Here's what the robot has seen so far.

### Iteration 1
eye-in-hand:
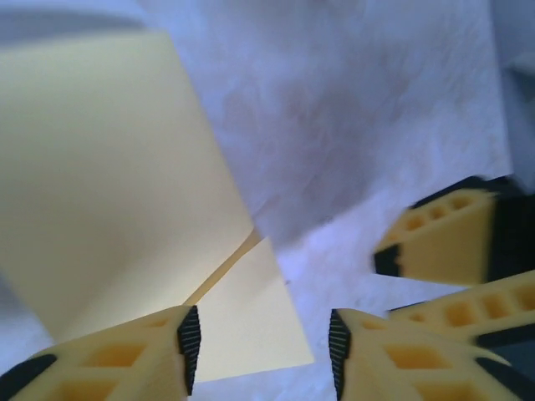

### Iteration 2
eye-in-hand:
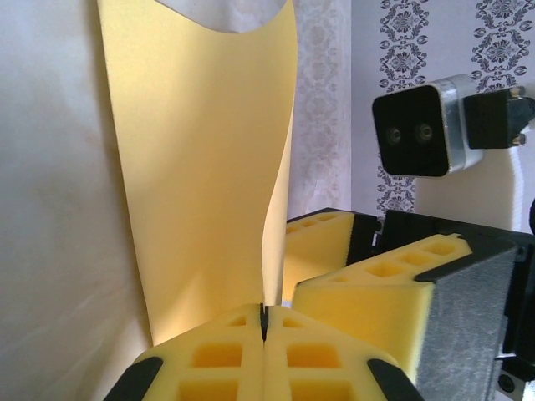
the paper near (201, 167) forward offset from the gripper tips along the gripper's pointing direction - 4cm
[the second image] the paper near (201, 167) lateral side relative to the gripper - left
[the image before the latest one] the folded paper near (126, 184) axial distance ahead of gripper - 6cm
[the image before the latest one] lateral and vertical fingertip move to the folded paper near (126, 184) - left by 6cm / up by 2cm
